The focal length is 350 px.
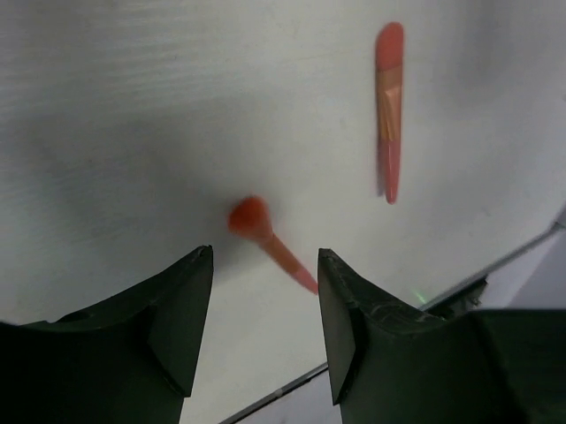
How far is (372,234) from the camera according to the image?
255mm

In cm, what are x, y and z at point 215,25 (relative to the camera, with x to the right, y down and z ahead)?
(-2.1, -6.5, 11.8)

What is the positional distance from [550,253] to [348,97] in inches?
23.87

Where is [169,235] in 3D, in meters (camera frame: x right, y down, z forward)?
(-0.050, 0.009, 0.162)

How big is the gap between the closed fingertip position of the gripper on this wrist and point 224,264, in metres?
0.05

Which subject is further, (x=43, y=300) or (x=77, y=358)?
(x=43, y=300)

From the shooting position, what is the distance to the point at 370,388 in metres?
0.07

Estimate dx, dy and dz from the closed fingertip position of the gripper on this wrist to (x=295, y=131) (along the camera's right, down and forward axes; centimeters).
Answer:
(1.4, -5.6, 1.2)

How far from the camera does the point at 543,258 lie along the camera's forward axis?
588mm

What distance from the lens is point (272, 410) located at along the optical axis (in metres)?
0.36

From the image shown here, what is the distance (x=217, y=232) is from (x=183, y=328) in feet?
0.25

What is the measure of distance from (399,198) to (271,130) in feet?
0.42

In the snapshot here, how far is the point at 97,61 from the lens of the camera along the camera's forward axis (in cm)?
10.7

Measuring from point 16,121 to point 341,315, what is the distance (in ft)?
0.37

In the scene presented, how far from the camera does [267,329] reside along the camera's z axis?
0.26 meters

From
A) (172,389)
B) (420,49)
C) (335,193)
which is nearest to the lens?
(172,389)

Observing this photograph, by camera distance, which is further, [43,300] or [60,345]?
[43,300]

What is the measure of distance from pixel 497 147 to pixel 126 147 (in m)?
0.27

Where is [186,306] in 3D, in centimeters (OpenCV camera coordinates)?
(-2.8, 2.8, 10.7)

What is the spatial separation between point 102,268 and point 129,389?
0.10m

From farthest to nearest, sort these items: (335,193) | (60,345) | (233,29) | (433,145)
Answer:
(433,145) > (335,193) > (233,29) > (60,345)

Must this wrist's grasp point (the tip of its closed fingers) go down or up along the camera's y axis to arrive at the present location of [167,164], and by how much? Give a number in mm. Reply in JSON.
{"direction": "up", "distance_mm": 37}

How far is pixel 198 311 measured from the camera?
0.405 feet

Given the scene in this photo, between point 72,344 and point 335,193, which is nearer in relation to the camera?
point 72,344

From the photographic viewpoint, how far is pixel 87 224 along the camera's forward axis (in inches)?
5.42

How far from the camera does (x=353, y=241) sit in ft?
0.81

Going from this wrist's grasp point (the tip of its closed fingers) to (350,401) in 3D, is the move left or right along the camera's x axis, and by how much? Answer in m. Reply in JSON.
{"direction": "right", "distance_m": 0.024}
